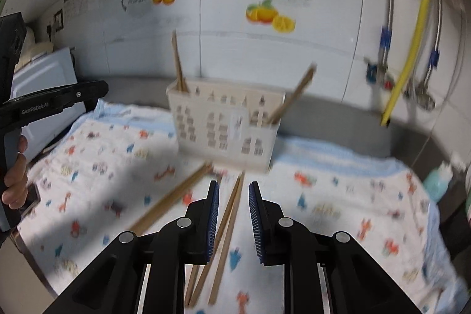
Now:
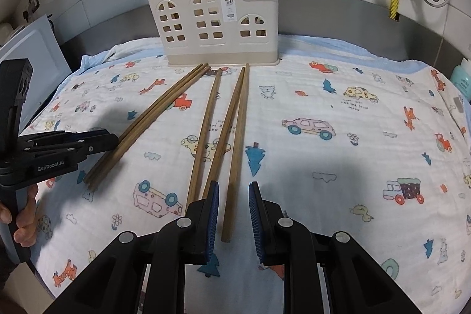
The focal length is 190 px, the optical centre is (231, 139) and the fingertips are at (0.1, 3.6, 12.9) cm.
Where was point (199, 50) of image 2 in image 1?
[206, 150]
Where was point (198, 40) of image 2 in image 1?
[206, 145]
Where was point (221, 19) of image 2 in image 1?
[228, 136]
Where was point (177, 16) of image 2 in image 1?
[192, 121]
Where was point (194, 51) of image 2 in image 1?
[202, 149]
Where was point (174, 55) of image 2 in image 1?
[184, 146]
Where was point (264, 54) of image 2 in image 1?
[258, 164]
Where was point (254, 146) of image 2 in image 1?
[235, 251]
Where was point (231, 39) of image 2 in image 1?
[234, 151]
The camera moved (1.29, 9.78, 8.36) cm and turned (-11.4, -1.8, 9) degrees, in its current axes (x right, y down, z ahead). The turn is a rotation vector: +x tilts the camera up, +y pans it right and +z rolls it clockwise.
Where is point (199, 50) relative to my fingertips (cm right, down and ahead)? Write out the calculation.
Match in image 1: (206, 150)
Lens distortion: too large to triangulate
Depth ≈ 26.9 cm
Right of the camera ≈ -5.0 cm
Down from the camera ≈ -13.8 cm
Offset = (right, down, depth) − fingertips = (-5.0, -13.8, 26.9) − (0.1, 3.6, 12.9) = (-5.1, -17.4, 14.0) cm
Would the fingertips close on that exact spot? no
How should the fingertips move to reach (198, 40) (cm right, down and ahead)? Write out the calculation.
Match in image 1: (206, 145)
Lens distortion: too large to triangulate
Depth ≈ 25.6 cm
Right of the camera ≈ -5.0 cm
Down from the camera ≈ -14.9 cm
Offset = (right, down, depth) − fingertips = (-5.0, -14.9, 25.6) − (0.1, 3.6, 12.9) = (-5.1, -18.5, 12.7) cm
Would the fingertips close on that exact spot? no
